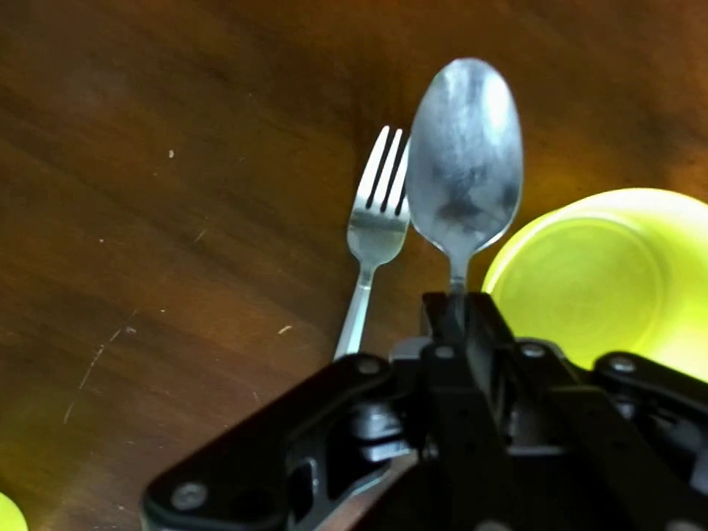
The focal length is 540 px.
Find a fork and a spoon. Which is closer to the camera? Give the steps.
Fork: pixel (376, 236), depth ~ 25.7 cm
Spoon: pixel (468, 155), depth ~ 15.6 cm
Comparison: 15.6 < 25.7
Closer to the camera: spoon
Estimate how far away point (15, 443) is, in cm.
28.3
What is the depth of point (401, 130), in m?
0.247
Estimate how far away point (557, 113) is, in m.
0.247
